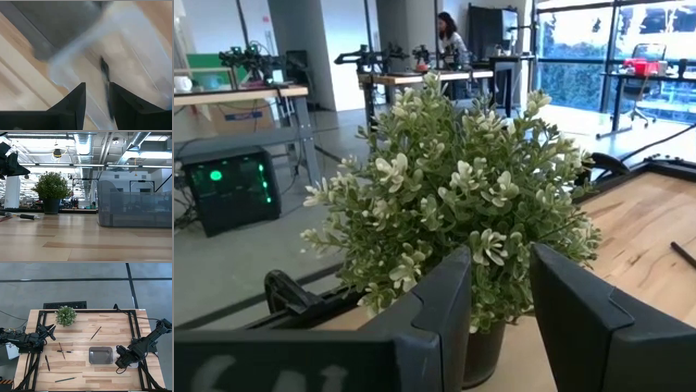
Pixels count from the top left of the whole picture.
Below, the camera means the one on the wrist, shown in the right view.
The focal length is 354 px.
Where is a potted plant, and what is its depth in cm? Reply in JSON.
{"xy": [453, 196], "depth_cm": 18.5}
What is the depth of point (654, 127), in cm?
390.1
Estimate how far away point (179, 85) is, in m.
2.347
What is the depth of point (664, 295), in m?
0.374
